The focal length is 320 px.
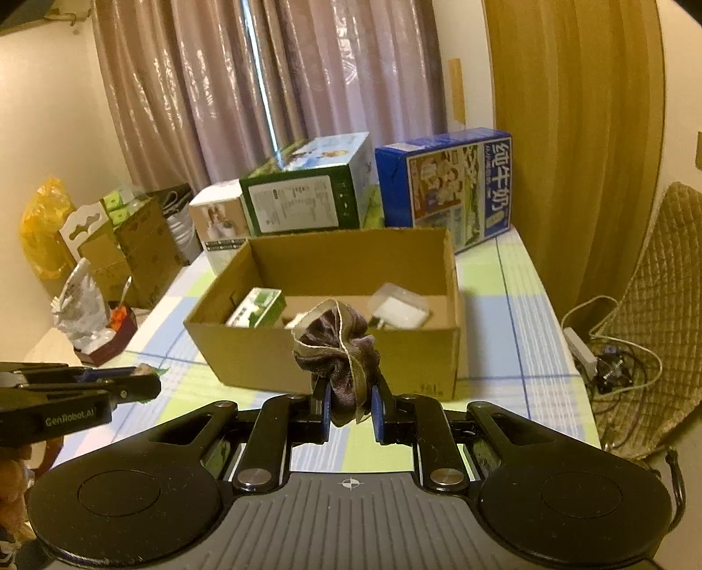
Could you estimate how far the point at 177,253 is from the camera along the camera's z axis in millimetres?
1484

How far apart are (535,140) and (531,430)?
0.740m

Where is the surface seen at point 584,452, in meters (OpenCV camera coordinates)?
(0.053, 0.034, 0.054)

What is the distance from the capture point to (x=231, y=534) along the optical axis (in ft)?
0.132

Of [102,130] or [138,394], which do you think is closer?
[138,394]

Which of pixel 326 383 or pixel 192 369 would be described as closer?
pixel 326 383

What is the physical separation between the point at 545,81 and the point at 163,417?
956 mm

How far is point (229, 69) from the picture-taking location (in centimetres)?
119.0

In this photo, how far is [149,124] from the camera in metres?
1.430

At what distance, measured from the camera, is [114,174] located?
1.579 metres

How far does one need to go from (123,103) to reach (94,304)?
4.236ft

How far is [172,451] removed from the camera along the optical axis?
59 millimetres

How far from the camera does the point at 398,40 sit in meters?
1.081

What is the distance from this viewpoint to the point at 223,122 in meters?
1.392

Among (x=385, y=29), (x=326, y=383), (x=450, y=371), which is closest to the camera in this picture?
(x=326, y=383)

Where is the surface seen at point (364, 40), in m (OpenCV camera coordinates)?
(0.060, -1.139, 1.088)

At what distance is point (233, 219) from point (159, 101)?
4.626ft

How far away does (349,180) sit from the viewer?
19.58 inches

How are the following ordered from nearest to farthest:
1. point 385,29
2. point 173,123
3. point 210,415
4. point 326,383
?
1. point 210,415
2. point 326,383
3. point 385,29
4. point 173,123

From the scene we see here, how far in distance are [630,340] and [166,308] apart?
118.0cm

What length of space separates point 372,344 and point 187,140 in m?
1.762

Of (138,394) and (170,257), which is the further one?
(170,257)

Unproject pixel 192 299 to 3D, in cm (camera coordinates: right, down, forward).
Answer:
(-34.5, -0.7, 66.0)
